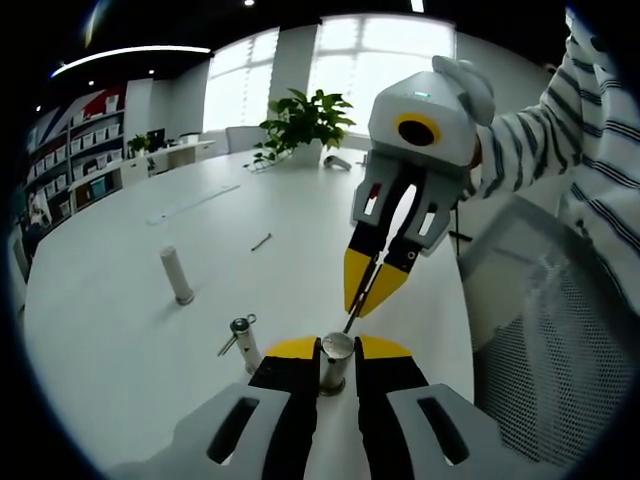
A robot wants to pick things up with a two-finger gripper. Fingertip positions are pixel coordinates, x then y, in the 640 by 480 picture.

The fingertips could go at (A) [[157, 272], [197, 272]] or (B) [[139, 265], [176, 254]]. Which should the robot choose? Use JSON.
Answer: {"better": "A", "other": "misses"}

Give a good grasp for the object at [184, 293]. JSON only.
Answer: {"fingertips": [[163, 291], [188, 260]]}

